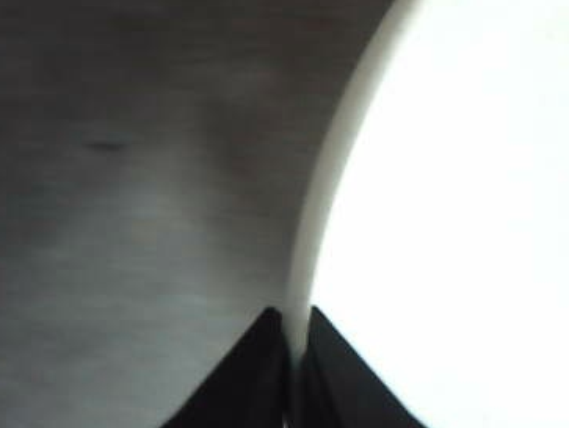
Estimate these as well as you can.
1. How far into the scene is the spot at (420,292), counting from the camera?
5.1 in
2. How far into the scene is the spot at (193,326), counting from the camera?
7.2 in
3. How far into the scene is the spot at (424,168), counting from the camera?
4.9 in
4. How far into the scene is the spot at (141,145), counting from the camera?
6.2 in
